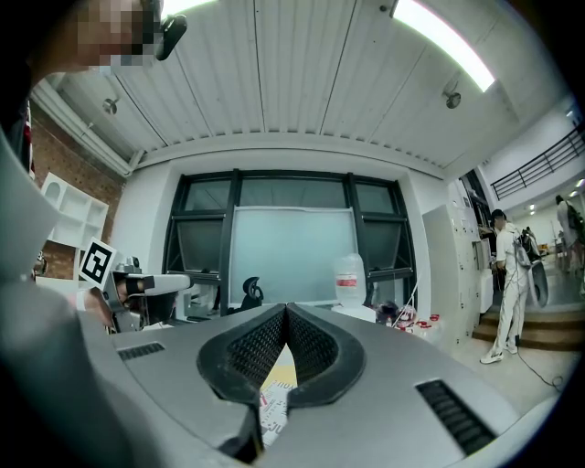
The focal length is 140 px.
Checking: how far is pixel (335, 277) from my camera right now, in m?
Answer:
Roughly 1.192 meters.
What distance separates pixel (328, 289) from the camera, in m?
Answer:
Roughly 1.567 meters.
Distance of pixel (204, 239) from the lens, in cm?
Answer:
Roughly 166.2 centimeters.
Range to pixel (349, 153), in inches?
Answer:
Roughly 62.6 inches.
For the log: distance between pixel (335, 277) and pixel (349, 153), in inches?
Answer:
Roughly 61.4 inches.
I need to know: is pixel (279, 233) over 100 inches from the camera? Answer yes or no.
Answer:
No.
